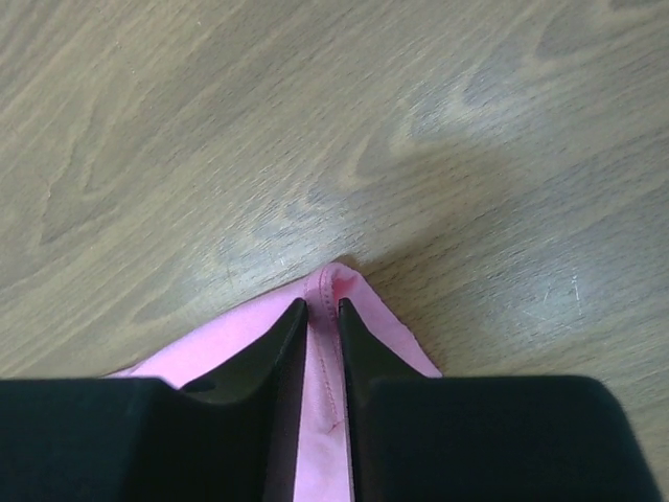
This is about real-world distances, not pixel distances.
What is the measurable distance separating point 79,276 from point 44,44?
107 mm

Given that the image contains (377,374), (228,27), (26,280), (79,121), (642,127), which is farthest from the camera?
(26,280)

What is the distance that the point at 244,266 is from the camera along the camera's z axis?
0.575 ft

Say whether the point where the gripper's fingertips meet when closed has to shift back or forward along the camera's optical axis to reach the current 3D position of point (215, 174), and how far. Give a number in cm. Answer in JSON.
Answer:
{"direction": "forward", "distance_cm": 2.2}

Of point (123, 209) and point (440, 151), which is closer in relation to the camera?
point (440, 151)

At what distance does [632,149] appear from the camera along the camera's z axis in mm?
130

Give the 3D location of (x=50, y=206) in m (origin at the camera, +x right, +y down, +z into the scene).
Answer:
(-0.140, -0.023, 0.198)

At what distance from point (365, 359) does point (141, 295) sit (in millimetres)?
143

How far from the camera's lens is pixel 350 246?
0.161 m

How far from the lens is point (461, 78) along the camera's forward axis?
0.140m

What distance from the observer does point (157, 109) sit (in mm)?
173

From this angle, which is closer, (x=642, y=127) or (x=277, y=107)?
(x=642, y=127)

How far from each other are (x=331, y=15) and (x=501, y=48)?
0.199ft

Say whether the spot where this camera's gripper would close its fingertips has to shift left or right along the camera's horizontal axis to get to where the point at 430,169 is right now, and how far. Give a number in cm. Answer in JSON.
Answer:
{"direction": "right", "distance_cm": 3.9}

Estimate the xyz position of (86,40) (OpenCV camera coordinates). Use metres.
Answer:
(-0.109, -0.093, 0.176)

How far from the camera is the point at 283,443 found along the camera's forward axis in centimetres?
8.4

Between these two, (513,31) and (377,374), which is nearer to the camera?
(377,374)

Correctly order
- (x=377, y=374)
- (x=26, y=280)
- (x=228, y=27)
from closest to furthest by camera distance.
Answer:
(x=377, y=374), (x=228, y=27), (x=26, y=280)

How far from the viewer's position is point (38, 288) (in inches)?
8.28

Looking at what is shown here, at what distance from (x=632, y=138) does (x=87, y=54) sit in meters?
0.216

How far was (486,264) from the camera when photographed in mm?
149

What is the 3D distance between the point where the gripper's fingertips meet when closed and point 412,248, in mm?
41

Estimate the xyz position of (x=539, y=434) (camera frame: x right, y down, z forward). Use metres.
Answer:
(0.015, 0.014, 0.031)

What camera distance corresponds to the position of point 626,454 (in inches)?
1.18

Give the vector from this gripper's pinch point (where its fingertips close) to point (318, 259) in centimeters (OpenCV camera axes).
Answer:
(-0.2, -1.7, 1.7)

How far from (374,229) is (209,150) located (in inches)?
3.01
